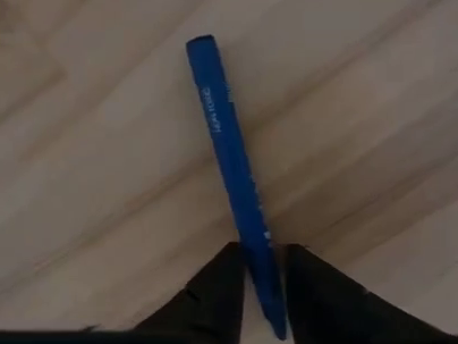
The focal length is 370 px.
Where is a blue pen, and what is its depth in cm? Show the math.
Position in the image: (229, 160)
Opposite edges: (198, 38), (284, 339)
Size in the image = √((284 − 198)² + (339 − 38)²) = 313 px
Real size ≈ 8.5 cm
Distance from the camera = focal length × real size / size in the image = 370 × 8.5 / 313 = 10.0 cm
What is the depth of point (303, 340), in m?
0.09
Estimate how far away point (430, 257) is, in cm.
10.6
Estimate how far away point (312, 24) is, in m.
0.09
